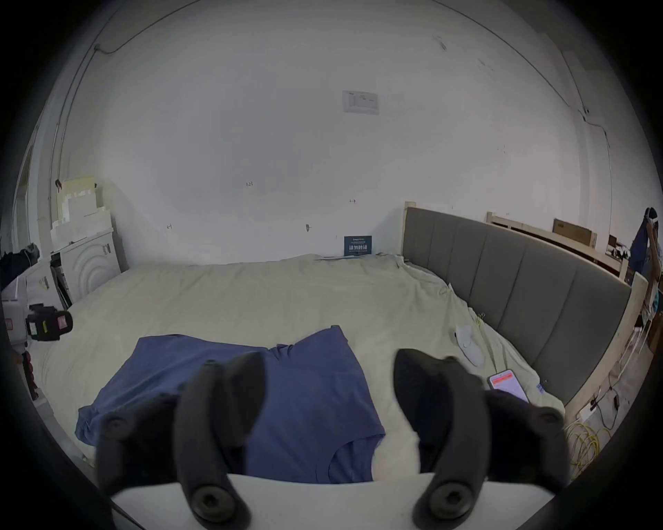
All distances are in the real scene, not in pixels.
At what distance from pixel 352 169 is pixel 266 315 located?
0.924 m

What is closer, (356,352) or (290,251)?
(356,352)

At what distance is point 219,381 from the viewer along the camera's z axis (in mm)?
64

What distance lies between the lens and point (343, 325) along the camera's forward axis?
549mm

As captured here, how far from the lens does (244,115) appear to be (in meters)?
0.865

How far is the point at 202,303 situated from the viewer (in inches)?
25.21

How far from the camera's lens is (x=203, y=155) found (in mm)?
916

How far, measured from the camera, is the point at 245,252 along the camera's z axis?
3.807ft

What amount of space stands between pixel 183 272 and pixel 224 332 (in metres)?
0.721

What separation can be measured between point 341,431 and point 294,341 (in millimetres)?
270

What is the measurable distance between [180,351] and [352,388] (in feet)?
1.498

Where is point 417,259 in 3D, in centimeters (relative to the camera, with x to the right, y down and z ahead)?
(43.9, -3.2, 94.5)

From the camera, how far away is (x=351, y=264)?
1034 mm

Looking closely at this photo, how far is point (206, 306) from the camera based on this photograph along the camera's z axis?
0.623 meters

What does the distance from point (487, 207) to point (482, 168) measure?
326 mm

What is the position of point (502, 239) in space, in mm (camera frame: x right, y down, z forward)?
(493, -75, 425)

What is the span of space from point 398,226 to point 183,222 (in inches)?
56.11

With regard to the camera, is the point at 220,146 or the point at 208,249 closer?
the point at 220,146

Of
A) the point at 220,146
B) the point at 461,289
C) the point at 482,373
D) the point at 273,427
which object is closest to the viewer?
the point at 273,427

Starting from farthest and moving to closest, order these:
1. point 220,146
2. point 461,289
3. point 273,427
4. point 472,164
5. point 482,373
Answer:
point 472,164 → point 220,146 → point 461,289 → point 482,373 → point 273,427

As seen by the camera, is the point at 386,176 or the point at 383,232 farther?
the point at 383,232

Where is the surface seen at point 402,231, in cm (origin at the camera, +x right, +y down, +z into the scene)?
(45.7, -22.2, 120.9)

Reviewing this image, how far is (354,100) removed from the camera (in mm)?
900
